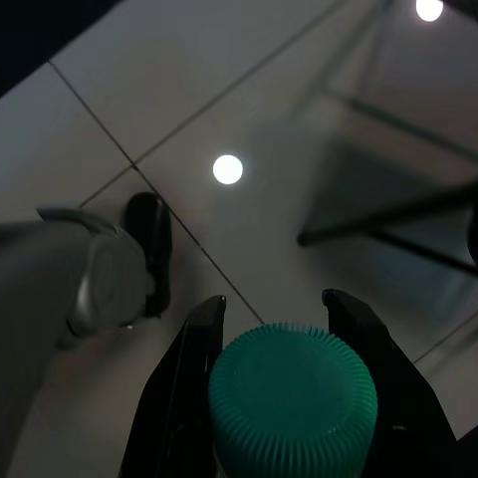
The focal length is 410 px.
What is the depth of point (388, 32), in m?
0.63
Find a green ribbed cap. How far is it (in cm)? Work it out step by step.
Pixel: (293, 397)
Endpoints: (209, 400), (375, 400)
Span in the image = 375 - 209 = 166 px
Actual span ~ 2.7 cm
Distance from the camera = focal length * actual span / span in the image = 410 * 2.7 / 166 = 6.7 cm
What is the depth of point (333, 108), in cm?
64.0
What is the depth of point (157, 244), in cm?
62.0
